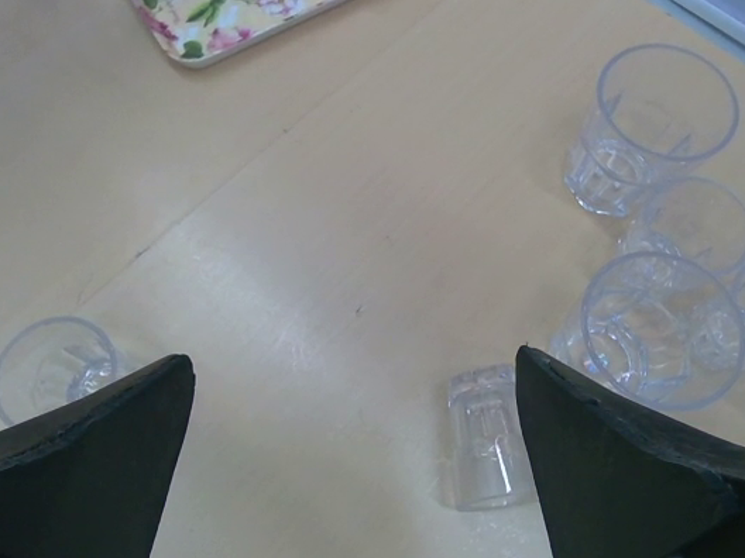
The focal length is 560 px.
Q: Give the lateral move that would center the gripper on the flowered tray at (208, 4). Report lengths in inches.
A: Left 5 in.
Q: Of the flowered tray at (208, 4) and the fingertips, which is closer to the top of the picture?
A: The flowered tray at (208, 4).
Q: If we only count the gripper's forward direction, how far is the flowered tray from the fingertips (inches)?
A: Around 15 in.
